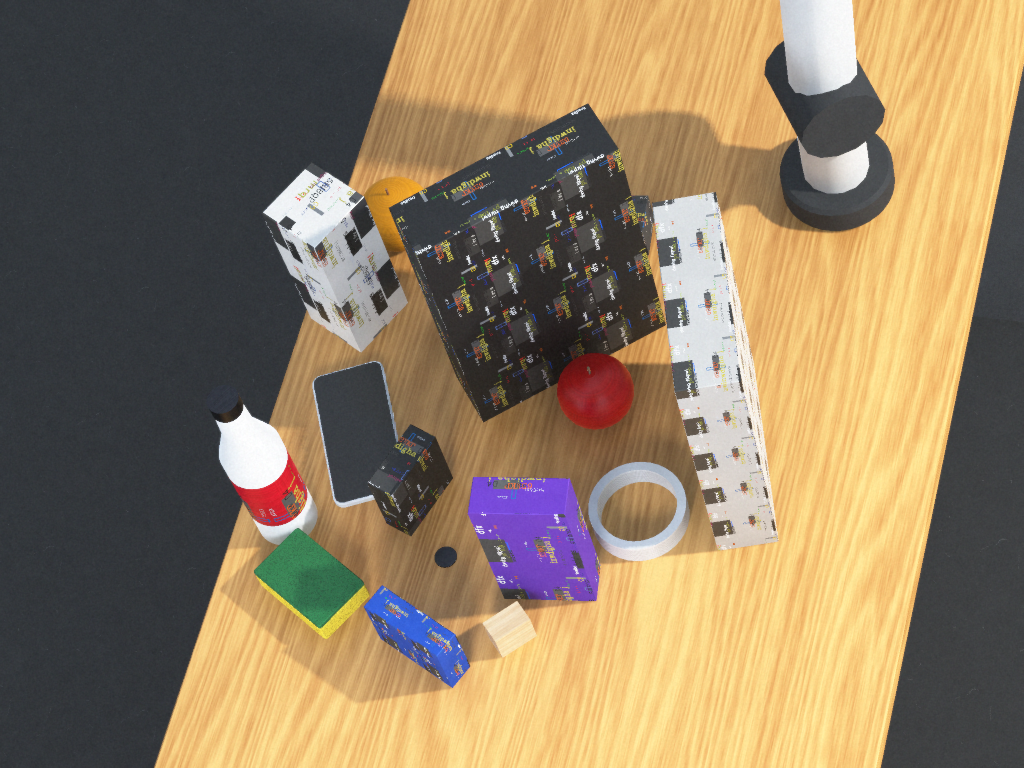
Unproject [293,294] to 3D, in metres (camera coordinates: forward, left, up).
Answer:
(3.850, 0.303, 0.124)

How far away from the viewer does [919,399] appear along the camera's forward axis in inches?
103.68

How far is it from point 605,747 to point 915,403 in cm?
44.7

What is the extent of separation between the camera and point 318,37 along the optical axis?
4.08 m

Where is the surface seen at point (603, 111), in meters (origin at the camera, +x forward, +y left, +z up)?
(2.876, -0.095, 0.282)

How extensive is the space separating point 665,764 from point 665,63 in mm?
785

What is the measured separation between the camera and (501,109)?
290.2 cm

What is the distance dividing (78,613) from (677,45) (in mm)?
1246

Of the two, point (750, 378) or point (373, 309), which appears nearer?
point (750, 378)

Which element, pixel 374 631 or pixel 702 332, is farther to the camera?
pixel 374 631

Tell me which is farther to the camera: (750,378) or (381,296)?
(381,296)

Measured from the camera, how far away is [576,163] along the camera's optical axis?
8.118 ft

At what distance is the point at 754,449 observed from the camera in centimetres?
243.4

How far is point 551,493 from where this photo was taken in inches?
96.68

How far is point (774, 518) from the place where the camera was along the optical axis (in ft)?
8.45

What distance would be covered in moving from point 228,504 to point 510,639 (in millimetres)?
1200

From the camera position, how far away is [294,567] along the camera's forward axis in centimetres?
263.3
